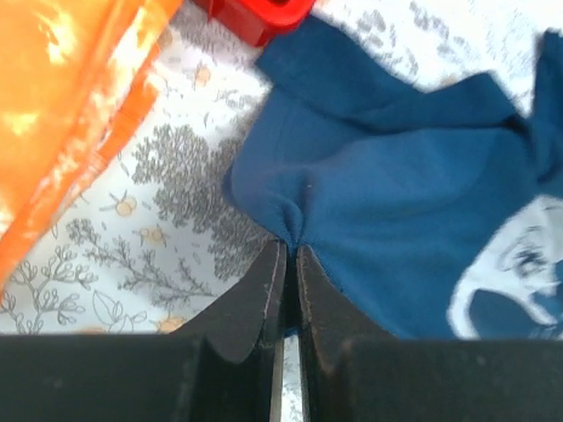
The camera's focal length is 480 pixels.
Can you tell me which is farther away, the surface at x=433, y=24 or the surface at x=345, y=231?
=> surface at x=433, y=24
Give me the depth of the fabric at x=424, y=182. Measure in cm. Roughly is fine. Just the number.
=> 35
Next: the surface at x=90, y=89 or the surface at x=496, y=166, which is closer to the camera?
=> surface at x=90, y=89
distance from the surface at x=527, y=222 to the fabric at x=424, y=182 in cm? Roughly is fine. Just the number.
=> 12
